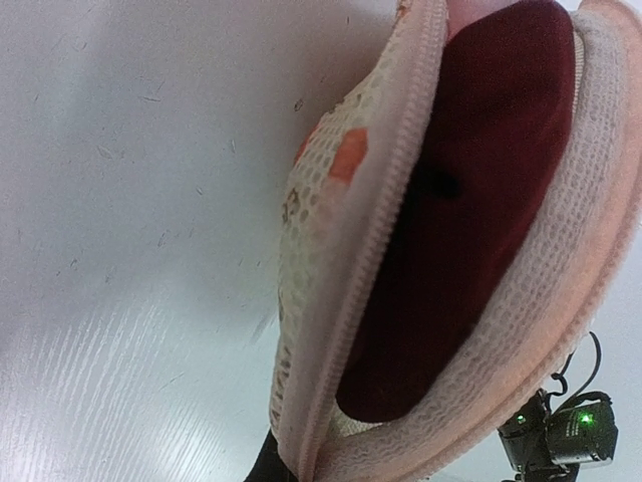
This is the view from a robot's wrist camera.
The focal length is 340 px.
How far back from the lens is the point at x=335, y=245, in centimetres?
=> 6.0 centimetres, roughly.
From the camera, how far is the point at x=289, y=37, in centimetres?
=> Estimated at 9.9 centimetres.
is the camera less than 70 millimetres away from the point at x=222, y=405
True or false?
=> False.
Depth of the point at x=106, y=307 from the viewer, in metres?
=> I'd say 0.085 metres.
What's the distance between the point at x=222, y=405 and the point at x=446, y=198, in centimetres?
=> ~16.2 centimetres
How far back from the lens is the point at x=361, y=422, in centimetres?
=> 7.1 centimetres.
